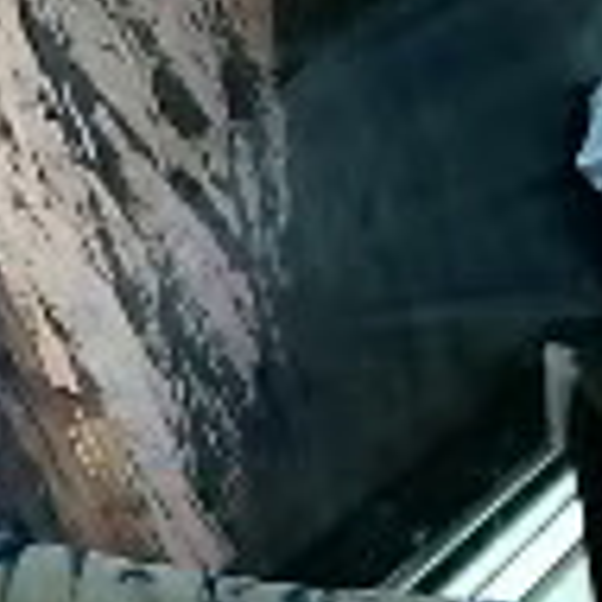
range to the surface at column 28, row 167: 68 centimeters
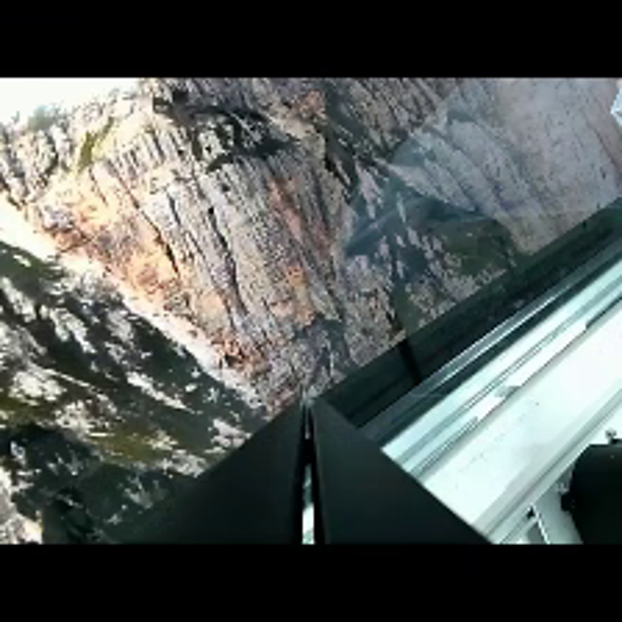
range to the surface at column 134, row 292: 41 centimeters
